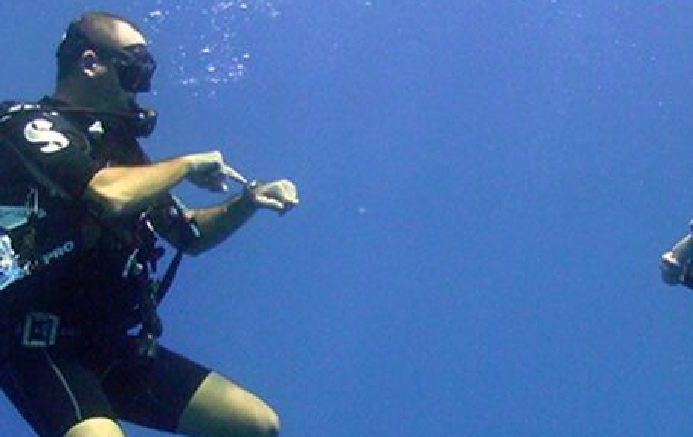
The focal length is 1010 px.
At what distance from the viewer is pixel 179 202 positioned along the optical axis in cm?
539

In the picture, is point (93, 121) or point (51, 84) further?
point (51, 84)

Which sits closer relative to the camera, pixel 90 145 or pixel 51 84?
pixel 90 145

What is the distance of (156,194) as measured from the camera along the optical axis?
444 cm

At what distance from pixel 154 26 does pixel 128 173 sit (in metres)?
12.4

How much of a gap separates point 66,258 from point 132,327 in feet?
2.36

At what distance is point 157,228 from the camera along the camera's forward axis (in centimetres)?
526

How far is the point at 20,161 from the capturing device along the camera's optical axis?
4405 millimetres

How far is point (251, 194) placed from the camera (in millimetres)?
5091

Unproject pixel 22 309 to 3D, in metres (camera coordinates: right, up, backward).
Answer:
(-1.44, -0.41, -4.53)

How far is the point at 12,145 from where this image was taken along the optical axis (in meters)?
4.37

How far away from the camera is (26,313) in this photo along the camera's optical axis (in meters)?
4.55

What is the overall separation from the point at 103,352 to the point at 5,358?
1.62 feet

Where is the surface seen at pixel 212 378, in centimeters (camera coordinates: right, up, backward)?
(-70, -84, -525)

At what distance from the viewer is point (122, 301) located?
488 centimetres

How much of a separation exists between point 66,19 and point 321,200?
34.5ft

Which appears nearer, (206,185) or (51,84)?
(206,185)

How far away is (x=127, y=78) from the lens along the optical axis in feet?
16.1

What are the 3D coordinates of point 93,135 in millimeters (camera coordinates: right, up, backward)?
(-1138, 363, -4692)

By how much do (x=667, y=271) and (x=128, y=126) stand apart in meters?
2.96

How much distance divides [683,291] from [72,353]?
27.2 m
